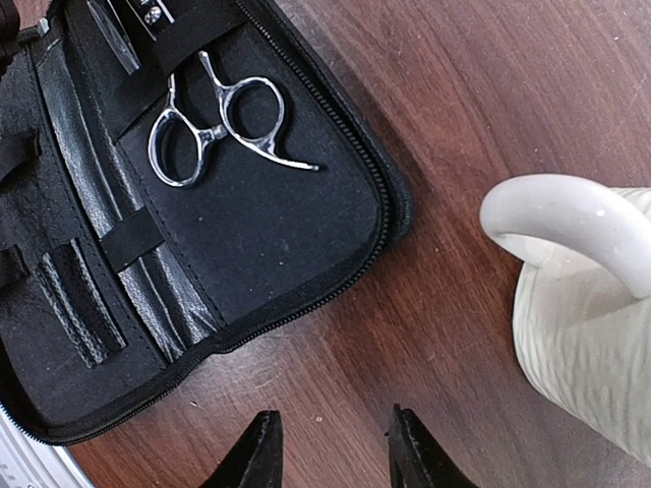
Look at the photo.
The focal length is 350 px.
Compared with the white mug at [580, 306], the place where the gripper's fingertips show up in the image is lower.
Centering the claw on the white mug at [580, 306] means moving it 7.5 centimetres right and 3.5 centimetres up.
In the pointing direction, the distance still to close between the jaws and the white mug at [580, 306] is 0.8 centimetres.
